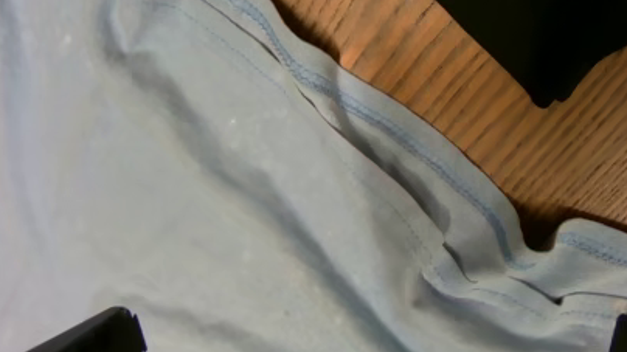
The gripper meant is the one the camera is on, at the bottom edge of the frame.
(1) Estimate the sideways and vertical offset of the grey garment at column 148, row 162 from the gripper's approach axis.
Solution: Go 11.0 centimeters to the left and 3.3 centimeters down.
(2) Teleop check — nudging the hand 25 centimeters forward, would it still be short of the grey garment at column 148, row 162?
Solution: No.
